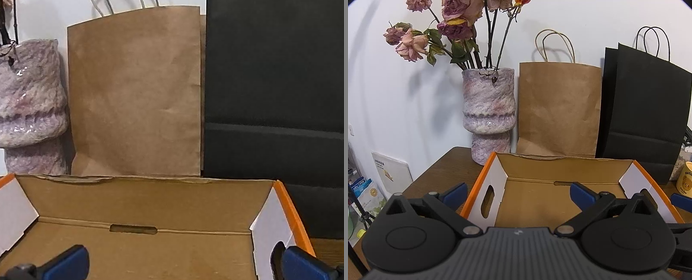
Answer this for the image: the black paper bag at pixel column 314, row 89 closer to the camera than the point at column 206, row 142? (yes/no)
yes

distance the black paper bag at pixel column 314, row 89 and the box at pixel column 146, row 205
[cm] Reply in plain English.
Roughly 22.3 centimetres in a straight line.

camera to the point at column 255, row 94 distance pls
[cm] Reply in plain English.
Somewhere near 29.8 centimetres.

